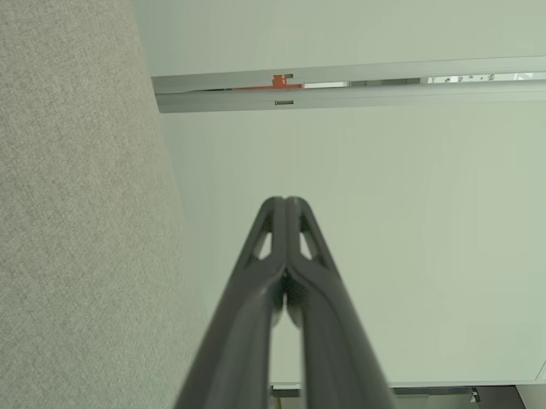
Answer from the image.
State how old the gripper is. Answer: Can't tell from the photo.
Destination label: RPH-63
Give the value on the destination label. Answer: RPH-63
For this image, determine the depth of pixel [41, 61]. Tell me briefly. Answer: The camera is 20.9 cm from pixel [41, 61].
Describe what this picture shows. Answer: A dark grey gripper points towards pale greenish-white panels with metal rails along their edges, beside a speckled grey-beige surface.
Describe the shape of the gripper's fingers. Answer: They are long and taper towards a narrow tip.
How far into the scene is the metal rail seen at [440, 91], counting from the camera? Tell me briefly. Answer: Close to 69.9 cm.
